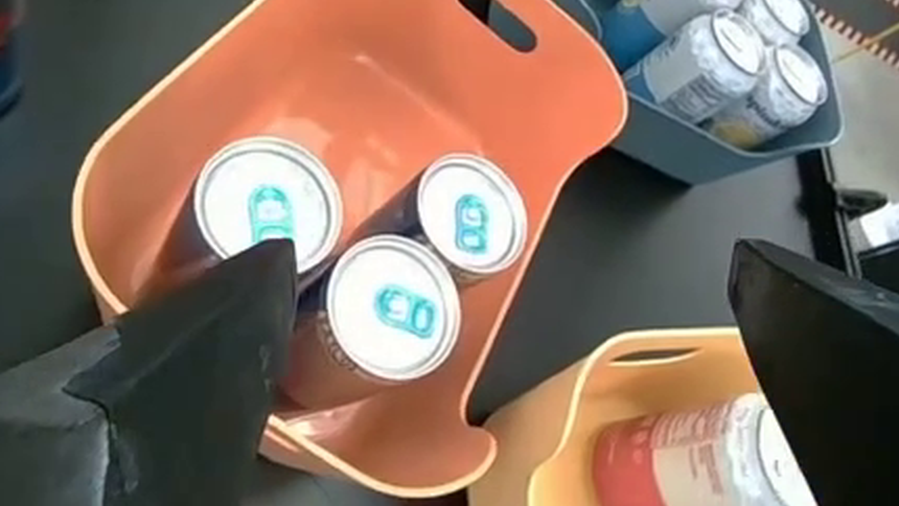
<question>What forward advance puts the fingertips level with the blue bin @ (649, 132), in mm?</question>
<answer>375</answer>
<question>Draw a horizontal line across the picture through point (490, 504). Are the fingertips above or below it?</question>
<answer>above</answer>
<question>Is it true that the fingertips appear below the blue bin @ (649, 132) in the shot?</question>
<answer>yes</answer>
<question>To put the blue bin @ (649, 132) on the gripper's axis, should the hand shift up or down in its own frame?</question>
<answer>down</answer>
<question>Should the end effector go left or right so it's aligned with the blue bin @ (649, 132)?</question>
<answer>right</answer>
